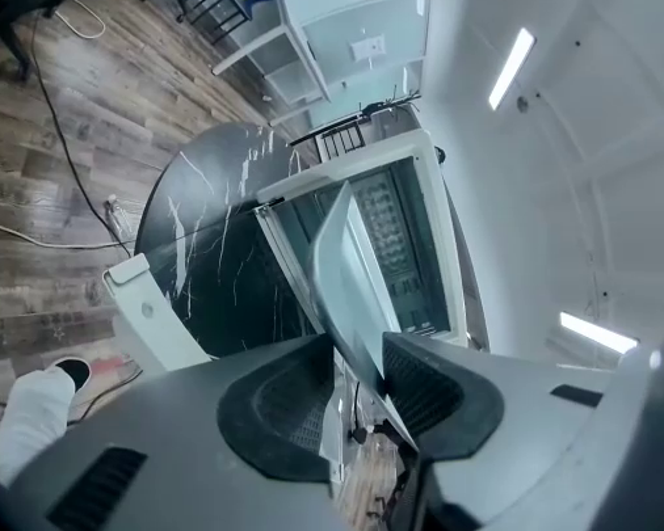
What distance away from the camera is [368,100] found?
2831mm

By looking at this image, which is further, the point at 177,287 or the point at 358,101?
the point at 358,101

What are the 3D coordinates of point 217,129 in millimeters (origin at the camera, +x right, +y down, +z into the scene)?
(-174, -192, 230)

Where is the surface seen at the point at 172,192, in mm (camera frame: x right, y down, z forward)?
(-161, -68, 163)

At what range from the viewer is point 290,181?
243 mm

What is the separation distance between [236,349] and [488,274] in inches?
146.50

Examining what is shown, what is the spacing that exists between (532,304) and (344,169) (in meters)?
4.210

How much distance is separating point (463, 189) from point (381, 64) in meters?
2.447

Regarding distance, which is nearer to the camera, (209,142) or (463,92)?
(209,142)

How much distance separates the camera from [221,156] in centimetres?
23.6

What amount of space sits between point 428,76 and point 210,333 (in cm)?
421.1

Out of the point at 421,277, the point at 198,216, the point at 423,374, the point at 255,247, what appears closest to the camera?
the point at 423,374

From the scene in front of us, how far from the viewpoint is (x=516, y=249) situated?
98.55 inches

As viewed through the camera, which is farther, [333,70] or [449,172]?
[449,172]

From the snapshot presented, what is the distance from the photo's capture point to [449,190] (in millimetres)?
2839

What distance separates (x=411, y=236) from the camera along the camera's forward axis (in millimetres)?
439

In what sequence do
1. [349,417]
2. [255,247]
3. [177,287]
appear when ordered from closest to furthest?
[177,287] < [255,247] < [349,417]

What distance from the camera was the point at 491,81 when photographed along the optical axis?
5.260 ft

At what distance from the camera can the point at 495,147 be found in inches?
92.22

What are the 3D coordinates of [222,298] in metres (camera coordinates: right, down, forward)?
(-0.116, 0.037, 0.201)

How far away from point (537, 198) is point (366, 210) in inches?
147.67

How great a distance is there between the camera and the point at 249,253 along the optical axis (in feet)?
0.845

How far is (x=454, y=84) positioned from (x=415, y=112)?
96.6 cm
